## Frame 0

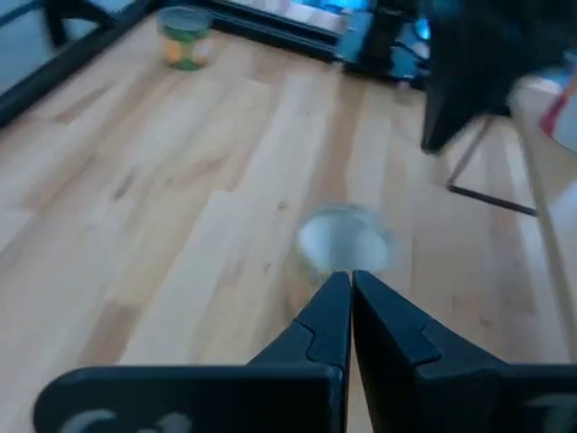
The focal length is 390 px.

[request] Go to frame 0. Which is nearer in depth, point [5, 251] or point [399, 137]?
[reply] point [5, 251]
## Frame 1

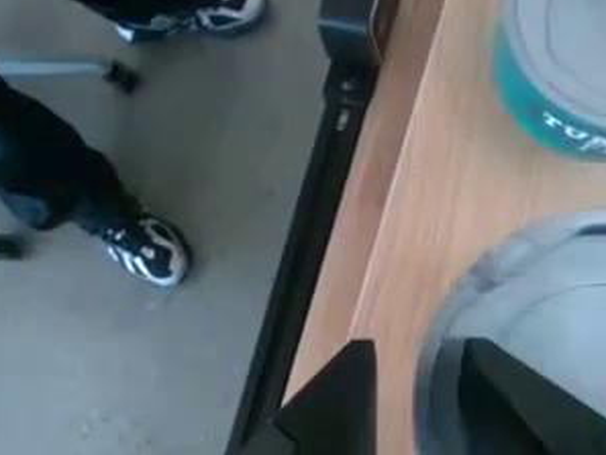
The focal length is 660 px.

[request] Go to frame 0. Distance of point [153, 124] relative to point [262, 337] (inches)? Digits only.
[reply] 11.4
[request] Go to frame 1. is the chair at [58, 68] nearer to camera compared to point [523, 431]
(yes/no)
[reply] No
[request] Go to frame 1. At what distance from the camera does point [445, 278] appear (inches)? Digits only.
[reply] 7.2
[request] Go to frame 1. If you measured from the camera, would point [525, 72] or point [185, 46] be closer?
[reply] point [525, 72]
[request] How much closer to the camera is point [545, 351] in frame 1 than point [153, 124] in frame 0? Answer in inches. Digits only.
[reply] 14.1
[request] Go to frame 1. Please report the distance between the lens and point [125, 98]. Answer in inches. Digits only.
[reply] 44.1
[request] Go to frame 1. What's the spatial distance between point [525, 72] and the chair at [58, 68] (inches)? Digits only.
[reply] 41.6
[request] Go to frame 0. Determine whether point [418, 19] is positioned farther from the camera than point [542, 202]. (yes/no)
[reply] Yes
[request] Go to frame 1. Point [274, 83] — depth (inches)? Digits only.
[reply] 42.7
